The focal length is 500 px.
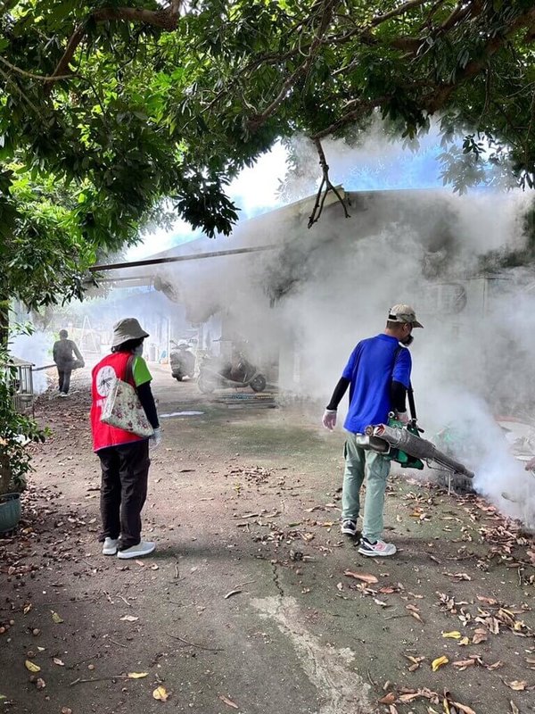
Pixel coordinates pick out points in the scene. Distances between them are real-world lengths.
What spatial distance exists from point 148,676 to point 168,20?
404 cm

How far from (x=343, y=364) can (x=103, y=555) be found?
24.5 ft

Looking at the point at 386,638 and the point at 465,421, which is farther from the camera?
the point at 465,421

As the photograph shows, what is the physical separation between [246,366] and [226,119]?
27.8ft

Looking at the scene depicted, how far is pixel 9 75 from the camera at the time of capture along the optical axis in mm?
2713

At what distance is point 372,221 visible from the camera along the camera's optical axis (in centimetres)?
951

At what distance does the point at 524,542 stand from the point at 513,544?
110mm

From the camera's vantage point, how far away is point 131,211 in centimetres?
346

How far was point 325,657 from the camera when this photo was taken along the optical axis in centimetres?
278

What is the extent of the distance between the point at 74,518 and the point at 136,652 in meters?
2.32

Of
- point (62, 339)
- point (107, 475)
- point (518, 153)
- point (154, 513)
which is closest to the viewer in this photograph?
point (107, 475)

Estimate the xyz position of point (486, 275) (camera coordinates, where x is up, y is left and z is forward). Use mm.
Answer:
(1305, -3502, 7969)

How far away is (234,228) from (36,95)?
792 cm

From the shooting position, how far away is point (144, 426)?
3906 mm

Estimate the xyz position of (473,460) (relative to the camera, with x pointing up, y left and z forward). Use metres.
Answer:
(-1.22, -2.45, 5.92)

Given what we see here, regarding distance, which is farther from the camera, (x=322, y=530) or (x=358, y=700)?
(x=322, y=530)

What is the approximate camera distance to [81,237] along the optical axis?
486cm

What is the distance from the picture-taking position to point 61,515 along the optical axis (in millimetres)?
4863

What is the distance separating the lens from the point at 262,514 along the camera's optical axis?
4938 mm

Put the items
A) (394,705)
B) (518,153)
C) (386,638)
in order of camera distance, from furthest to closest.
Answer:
(518,153), (386,638), (394,705)

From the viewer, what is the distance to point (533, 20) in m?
3.90

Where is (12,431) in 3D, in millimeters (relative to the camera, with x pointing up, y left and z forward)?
(-653, 2232, 4367)

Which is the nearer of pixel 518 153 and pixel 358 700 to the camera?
pixel 358 700
